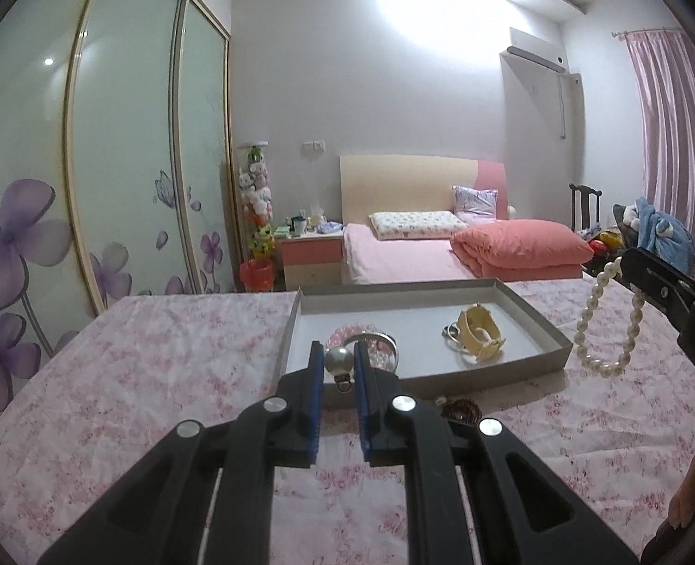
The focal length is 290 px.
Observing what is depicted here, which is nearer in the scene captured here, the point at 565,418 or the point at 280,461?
the point at 280,461

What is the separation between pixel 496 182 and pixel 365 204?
1192 mm

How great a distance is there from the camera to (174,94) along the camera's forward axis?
1055mm

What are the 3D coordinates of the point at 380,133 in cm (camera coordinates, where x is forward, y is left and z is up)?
(203.0, -27.1, 118.0)

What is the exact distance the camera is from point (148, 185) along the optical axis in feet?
3.331

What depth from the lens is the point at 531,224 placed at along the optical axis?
1.260 metres

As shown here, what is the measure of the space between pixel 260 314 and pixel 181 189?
1.275 m

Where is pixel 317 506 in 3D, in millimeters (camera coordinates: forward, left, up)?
(153, 20, -157)

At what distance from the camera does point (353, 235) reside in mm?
1936

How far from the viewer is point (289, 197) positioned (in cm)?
217.3

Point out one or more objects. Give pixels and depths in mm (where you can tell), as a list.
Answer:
- pink bead bracelet (345,332)
- dark red bead bracelet (462,412)
- silver bangle (383,343)
- bedside cabinet (311,252): 1997 mm
- grey tray (538,343): 307 mm
- cream watch (479,337)

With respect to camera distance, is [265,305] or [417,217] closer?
[265,305]

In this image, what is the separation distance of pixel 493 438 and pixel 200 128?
1.978m

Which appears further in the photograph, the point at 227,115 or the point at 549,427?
the point at 227,115

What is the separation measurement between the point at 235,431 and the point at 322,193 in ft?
7.380

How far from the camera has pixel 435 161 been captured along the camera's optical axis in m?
2.074

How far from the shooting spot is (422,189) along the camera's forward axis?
213.8 centimetres

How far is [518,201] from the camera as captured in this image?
7.467 feet
